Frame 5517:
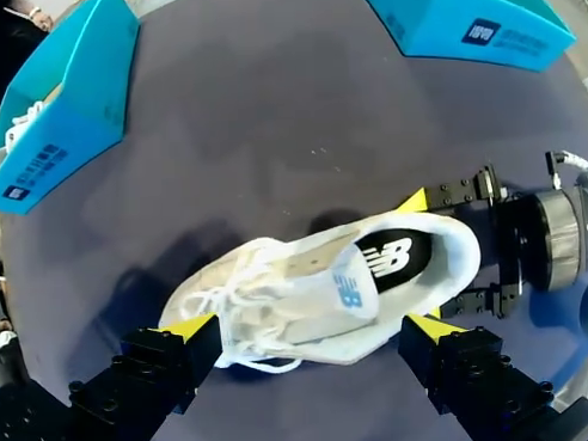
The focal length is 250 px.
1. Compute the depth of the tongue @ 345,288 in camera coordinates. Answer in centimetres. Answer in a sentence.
The depth of the tongue @ 345,288 is 16.2 centimeters.
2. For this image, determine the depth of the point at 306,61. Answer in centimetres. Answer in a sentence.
The point at 306,61 sits 28.0 centimeters from the camera.
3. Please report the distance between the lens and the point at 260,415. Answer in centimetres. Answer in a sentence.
Along the camera's viewing axis, the point at 260,415 is 23.7 centimeters out.
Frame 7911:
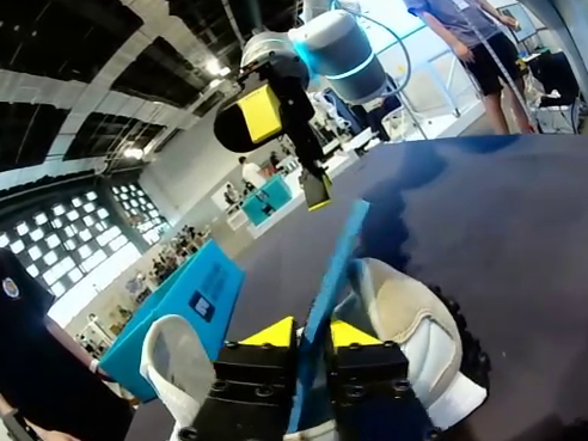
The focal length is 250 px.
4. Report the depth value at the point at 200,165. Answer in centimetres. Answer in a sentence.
Judging by eye, the point at 200,165 is 733.1 centimeters from the camera.
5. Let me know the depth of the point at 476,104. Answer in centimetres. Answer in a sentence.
The camera sees the point at 476,104 at a depth of 224.9 centimeters.
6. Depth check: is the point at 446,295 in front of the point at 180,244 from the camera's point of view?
yes
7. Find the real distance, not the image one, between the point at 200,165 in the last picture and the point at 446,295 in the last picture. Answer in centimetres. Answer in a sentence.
The actual distance between the point at 200,165 in the last picture and the point at 446,295 in the last picture is close to 796.0 centimeters.
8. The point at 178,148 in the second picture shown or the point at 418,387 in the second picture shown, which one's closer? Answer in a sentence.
Depth-wise, of the point at 418,387 in the second picture shown and the point at 178,148 in the second picture shown, the nearer is the point at 418,387 in the second picture shown.
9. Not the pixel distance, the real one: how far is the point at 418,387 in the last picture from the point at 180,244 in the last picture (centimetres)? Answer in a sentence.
The distance of the point at 418,387 in the last picture from the point at 180,244 in the last picture is about 821.9 centimeters.
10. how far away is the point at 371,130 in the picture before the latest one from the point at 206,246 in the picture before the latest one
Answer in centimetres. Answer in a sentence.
The segment joining the point at 206,246 in the picture before the latest one and the point at 371,130 in the picture before the latest one has a length of 22.5 centimeters.
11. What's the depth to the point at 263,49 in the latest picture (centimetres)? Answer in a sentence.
The distance from the camera to the point at 263,49 in the latest picture is 29.7 centimeters.
